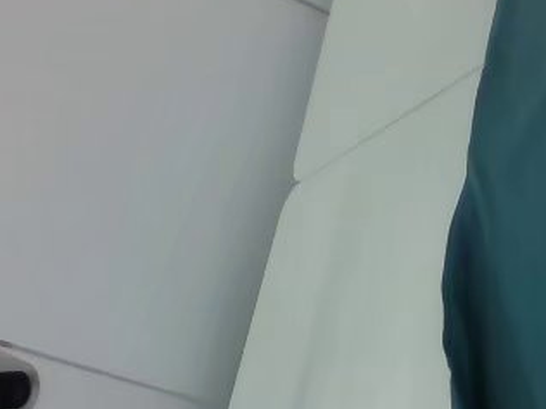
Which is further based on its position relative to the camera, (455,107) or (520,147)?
(455,107)

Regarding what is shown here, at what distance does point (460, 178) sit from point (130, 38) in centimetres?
45.7

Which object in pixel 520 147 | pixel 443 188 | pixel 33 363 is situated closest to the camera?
pixel 520 147

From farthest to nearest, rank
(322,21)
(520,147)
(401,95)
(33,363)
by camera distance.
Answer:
1. (322,21)
2. (33,363)
3. (401,95)
4. (520,147)

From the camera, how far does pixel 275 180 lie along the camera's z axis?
1.02 metres

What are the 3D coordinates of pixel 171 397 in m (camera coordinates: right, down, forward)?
(-0.094, 0.179, 0.964)

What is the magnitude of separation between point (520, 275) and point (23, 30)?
0.59 metres

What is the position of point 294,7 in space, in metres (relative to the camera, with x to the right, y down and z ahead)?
(0.022, -0.194, 1.057)

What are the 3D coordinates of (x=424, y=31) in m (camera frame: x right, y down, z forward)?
(0.111, -0.126, 0.776)

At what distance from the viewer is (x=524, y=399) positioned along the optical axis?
479 mm

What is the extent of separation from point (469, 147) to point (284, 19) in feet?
1.55

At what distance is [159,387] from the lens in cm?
96.2

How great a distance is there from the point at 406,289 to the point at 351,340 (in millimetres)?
75

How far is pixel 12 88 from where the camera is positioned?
95.6 cm

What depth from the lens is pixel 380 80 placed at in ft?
2.73

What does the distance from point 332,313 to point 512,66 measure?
24.1cm

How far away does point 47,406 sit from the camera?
92.6 centimetres

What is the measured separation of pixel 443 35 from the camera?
0.74 metres

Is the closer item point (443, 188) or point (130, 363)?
point (443, 188)

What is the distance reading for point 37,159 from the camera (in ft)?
3.13

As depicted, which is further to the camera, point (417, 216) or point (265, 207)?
point (265, 207)

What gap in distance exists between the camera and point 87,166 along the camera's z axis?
3.174ft

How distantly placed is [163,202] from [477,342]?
0.50 meters
